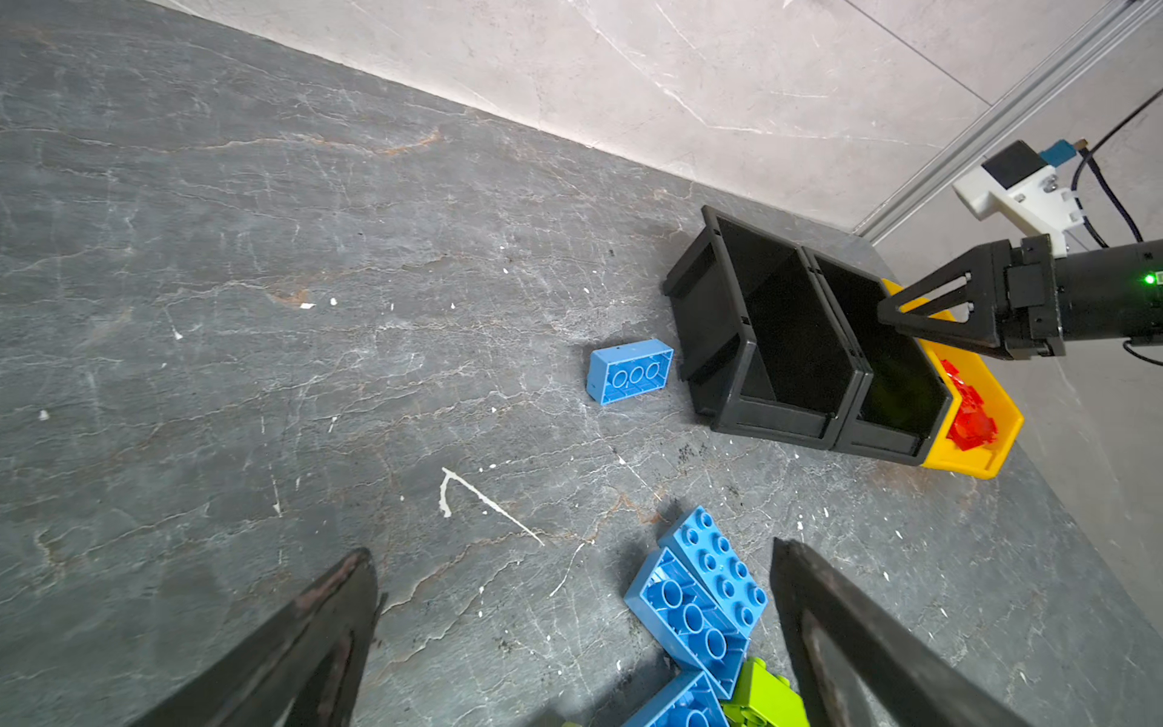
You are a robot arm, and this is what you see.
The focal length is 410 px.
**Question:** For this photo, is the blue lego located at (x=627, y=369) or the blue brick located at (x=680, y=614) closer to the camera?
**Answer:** The blue brick, by the look of it.

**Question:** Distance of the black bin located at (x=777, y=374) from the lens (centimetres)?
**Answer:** Around 38.9 cm.

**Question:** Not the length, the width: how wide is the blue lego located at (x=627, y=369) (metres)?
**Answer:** My estimate is 0.039 m.

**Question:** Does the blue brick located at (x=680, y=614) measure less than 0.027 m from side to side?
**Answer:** nope

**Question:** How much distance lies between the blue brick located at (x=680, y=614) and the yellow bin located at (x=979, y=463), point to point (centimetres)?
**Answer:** About 39.5 cm.

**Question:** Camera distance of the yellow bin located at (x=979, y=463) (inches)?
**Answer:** It's 16.1 in away.

